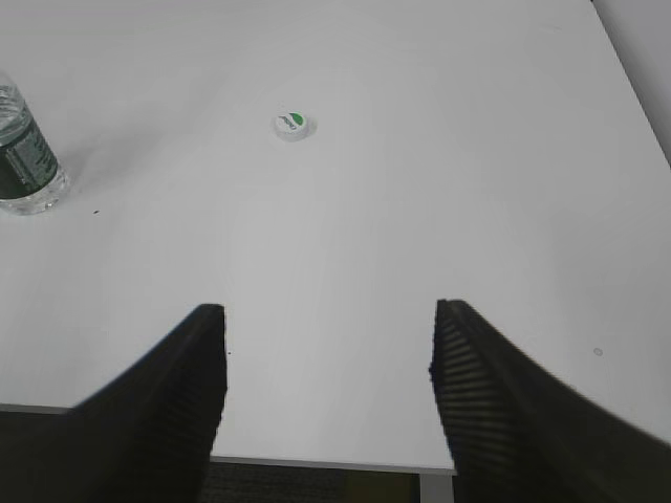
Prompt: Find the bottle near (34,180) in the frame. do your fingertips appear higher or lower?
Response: The fingertips are lower in the frame.

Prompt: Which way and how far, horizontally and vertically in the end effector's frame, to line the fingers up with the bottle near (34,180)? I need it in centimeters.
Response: Move 23.0cm left and 5.9cm down.

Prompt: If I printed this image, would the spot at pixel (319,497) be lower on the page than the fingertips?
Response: Yes.

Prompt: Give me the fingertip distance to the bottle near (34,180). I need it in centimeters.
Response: The gap is 37.9cm.

